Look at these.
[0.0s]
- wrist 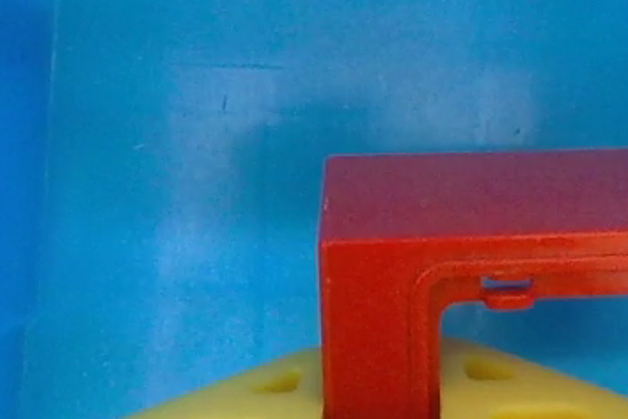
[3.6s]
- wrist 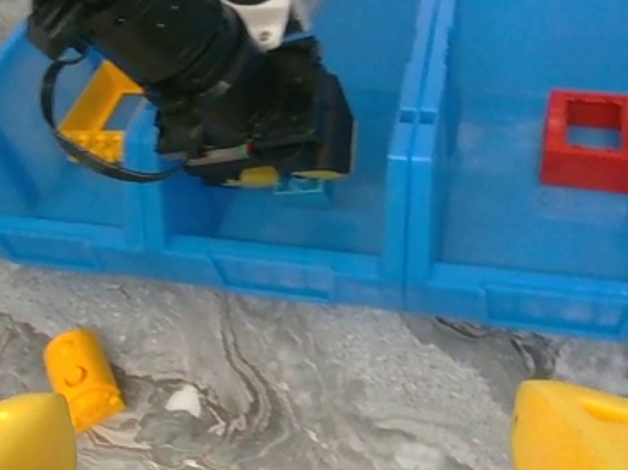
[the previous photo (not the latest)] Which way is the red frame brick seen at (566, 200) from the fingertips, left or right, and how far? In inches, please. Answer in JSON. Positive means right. {"right_in": 0.8}
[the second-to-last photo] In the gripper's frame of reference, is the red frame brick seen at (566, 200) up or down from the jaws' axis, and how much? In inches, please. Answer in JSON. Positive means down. {"down_in": -1.2}
